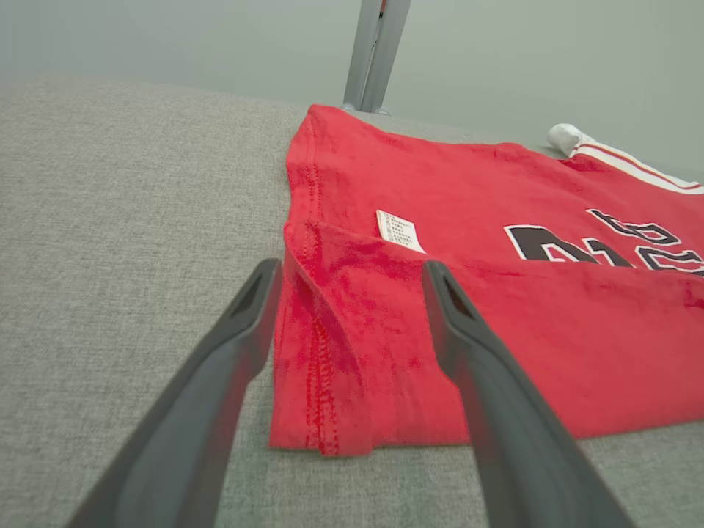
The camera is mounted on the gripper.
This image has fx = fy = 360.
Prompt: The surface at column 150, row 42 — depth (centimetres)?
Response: 51.8 centimetres

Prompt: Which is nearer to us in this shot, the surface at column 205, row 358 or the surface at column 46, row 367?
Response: the surface at column 205, row 358

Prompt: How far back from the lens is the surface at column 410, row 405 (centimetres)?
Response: 13.8 centimetres

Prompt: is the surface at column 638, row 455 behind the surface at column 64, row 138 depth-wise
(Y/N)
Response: N

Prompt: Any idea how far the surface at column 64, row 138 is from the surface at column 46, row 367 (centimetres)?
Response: 16.4 centimetres

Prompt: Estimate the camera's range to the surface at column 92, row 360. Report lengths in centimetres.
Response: 12.9 centimetres

